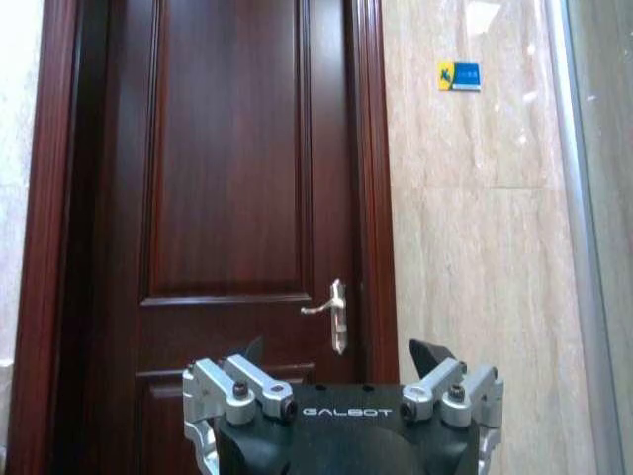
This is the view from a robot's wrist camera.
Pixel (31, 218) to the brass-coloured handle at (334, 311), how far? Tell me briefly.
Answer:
71.7cm
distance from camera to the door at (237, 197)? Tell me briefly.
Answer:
About 87.3cm from the camera.
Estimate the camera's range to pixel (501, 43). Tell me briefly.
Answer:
89.9cm, roughly.
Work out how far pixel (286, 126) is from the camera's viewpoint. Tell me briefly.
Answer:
Around 91.5cm.
